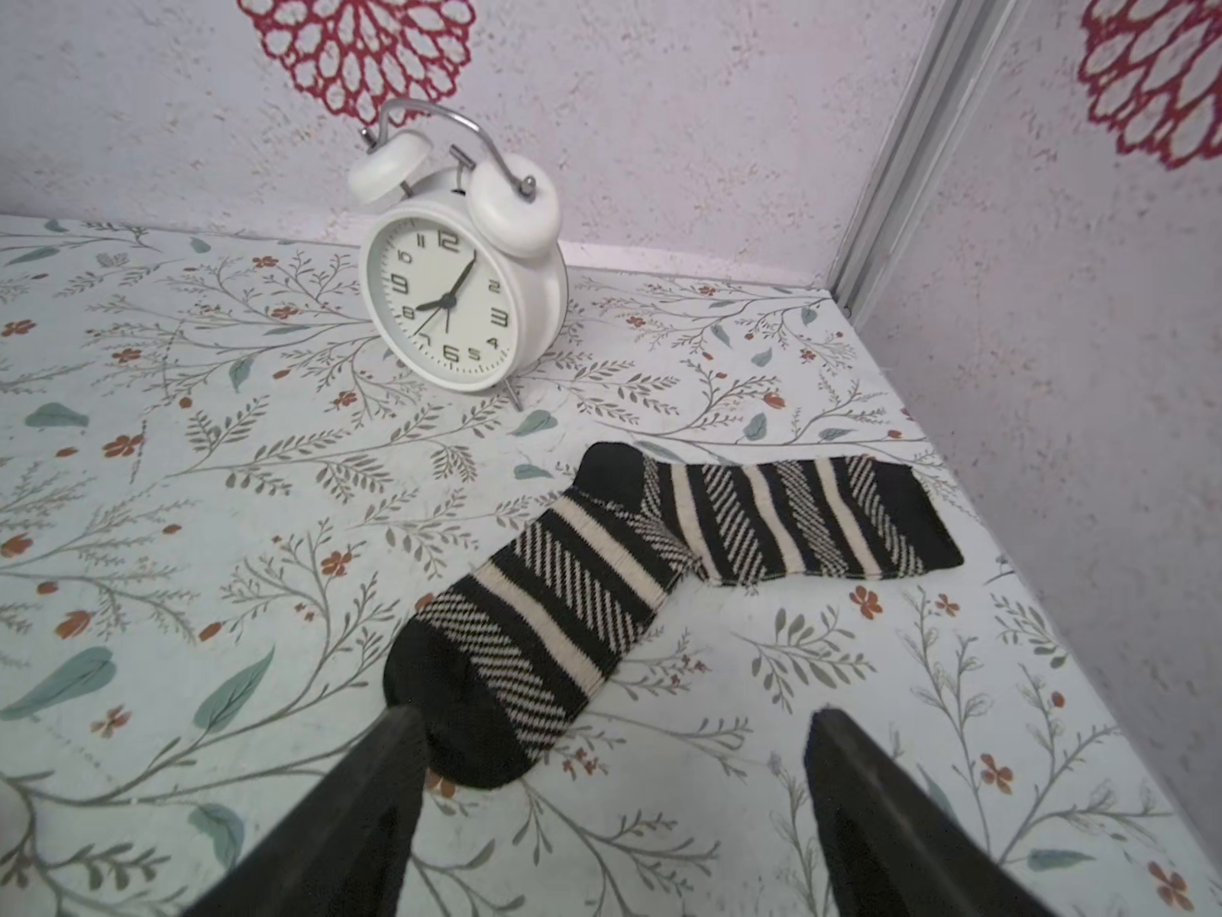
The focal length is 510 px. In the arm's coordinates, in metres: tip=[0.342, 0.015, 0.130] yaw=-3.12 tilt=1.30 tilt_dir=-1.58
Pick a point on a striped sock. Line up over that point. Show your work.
Striped sock: at (500, 660)
Spot straight below the gripper: (579, 882)
Gap right in the picture: about -0.038 m
Gap up in the picture: about 0.066 m
Picture right, in the arm's axes = (cos(yaw), sin(yaw)) = (cos(-3.12), sin(-3.12)) = (-1.000, -0.022)
Picture up, in the arm's axes = (-sin(yaw), cos(yaw)) = (0.022, -1.000)
Move = gap right * picture right + gap up * picture up = -0.038 * (-1.000, -0.022) + 0.066 * (0.022, -1.000) = (0.039, -0.065) m
New position = tip + move = (0.342, 0.015) + (0.039, -0.065) = (0.381, -0.050) m
Length of the move = sqrt(0.039^2 + (-0.065)^2) = 0.076 m
Lined up before moving (within 0.02 m)? 0.076 >= 0.02, so no
